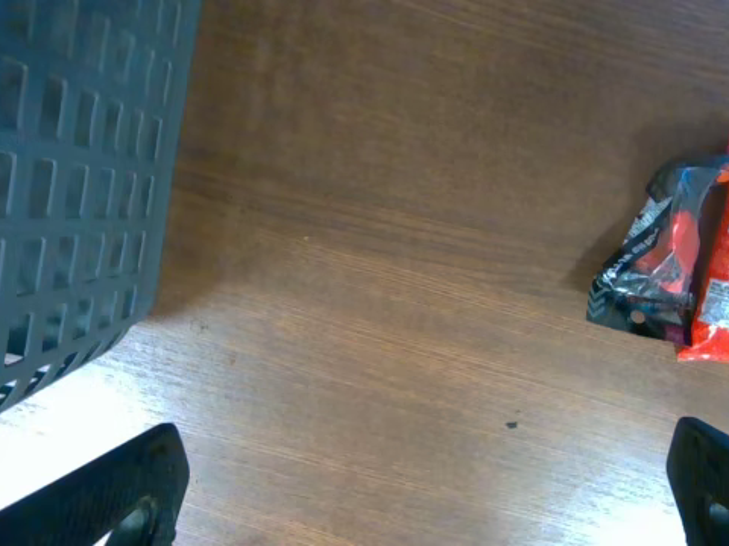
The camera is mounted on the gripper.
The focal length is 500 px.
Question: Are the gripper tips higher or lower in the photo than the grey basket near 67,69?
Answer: lower

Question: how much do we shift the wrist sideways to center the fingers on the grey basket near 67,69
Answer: left: 0.166 m

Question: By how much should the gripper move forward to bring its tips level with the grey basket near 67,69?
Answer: 0.171 m

